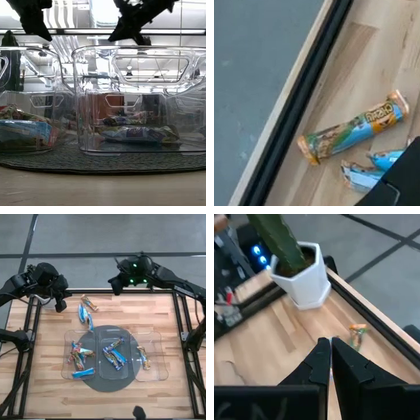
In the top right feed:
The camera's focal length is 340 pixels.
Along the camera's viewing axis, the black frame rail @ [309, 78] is 0.439 meters out.
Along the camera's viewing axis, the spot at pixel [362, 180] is 0.360 meters out.
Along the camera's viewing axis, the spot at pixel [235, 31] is 1.655 meters out.
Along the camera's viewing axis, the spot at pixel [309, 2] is 1.584 meters out.
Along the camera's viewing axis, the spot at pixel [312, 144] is 0.398 meters out.
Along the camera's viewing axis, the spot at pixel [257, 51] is 1.573 meters out.
